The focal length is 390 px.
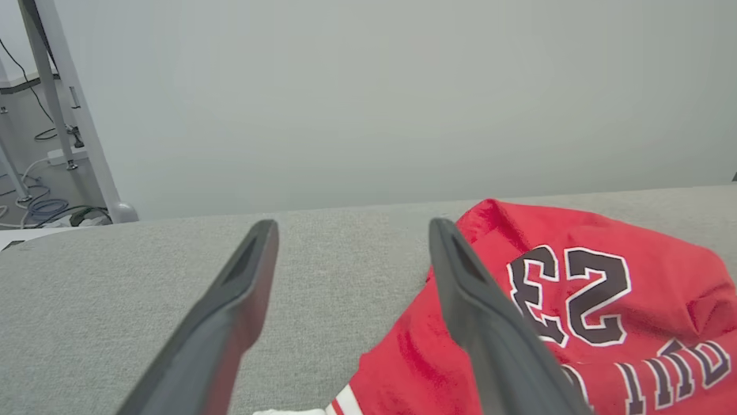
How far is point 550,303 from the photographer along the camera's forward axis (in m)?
0.295

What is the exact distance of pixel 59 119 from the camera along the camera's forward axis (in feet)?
4.206

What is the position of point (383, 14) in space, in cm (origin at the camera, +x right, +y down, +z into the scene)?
(2.1, -27.6, 55.2)

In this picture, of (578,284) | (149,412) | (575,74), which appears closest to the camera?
(149,412)

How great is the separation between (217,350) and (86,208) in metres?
1.265

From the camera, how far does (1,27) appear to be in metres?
2.139

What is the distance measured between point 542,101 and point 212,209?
60.1cm

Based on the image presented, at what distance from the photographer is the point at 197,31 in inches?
21.30

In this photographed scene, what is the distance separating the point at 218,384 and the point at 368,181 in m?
0.635

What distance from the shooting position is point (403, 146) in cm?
66.4

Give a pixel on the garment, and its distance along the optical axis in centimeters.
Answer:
(592, 377), 22.6 centimeters

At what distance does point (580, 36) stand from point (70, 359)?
0.723 m

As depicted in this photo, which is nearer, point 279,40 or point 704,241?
point 704,241

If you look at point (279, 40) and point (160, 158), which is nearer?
point (279, 40)

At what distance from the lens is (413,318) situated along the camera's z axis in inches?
10.73

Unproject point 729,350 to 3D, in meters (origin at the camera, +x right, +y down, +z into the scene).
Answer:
(0.227, 0.090, 0.250)

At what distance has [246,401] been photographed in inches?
9.23

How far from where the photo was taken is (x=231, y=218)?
0.435 metres
